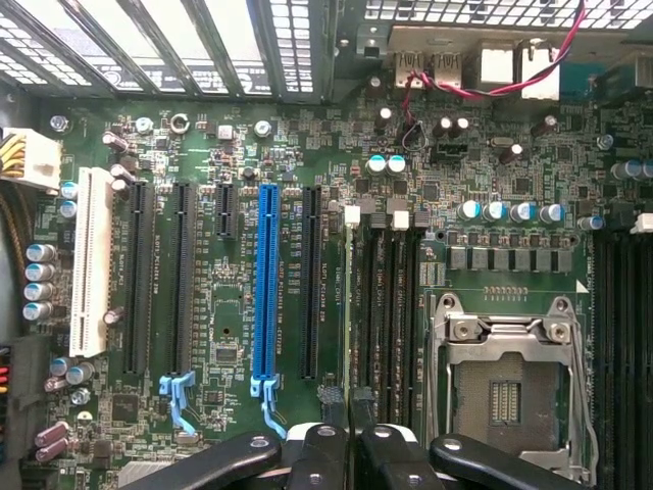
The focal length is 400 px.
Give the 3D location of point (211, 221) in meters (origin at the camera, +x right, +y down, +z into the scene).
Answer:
(-0.055, -0.014, 0.195)

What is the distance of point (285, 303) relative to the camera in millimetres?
193

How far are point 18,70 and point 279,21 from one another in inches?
4.84

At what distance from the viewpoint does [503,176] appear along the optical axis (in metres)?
0.197

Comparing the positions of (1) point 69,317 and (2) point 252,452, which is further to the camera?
(1) point 69,317

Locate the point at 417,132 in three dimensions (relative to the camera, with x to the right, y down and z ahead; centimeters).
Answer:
(4.2, -5.4, 18.3)

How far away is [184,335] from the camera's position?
0.184 metres

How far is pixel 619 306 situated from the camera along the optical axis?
193 mm

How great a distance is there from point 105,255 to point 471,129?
7.36 inches

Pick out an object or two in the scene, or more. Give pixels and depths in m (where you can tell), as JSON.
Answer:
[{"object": "ram", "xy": [348, 316]}, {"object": "socket", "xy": [505, 384], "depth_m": 0.190}]

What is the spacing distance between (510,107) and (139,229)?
18.0 centimetres

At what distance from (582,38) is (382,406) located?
18.3 cm

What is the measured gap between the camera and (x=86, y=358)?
0.623 ft

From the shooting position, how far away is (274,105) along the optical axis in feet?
0.649

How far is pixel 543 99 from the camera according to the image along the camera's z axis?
0.560 ft

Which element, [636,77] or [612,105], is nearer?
[636,77]

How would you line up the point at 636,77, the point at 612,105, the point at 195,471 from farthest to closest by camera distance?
the point at 612,105 > the point at 636,77 > the point at 195,471

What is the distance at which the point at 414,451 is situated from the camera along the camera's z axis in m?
0.090
